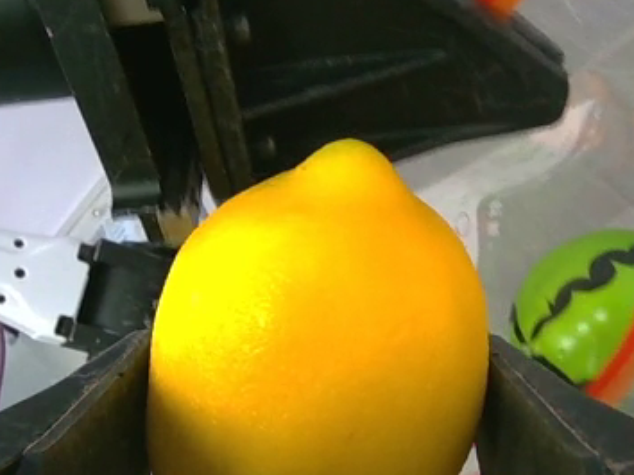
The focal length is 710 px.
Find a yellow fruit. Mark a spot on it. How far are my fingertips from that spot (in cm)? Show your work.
Where the fingertips would meet: at (314, 348), depth ≈ 14.9 cm
Yellow fruit: at (317, 382), depth ≈ 10.4 cm
Ahead = object depth - fingertip depth = 10.4 - 14.9 = -4.5 cm
Right of the fingertips ≈ 0.1 cm
Down from the fingertips ≈ 0.0 cm
Distance = sqrt(ahead^2 + right^2 + down^2) = sqrt((-4.5)^2 + 0.1^2 + 0.0^2) = 4.5 cm
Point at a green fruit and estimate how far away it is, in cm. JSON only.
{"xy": [579, 300], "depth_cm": 25.7}
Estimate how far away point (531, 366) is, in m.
0.121
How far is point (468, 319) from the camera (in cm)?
11.4
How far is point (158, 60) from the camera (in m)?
0.133
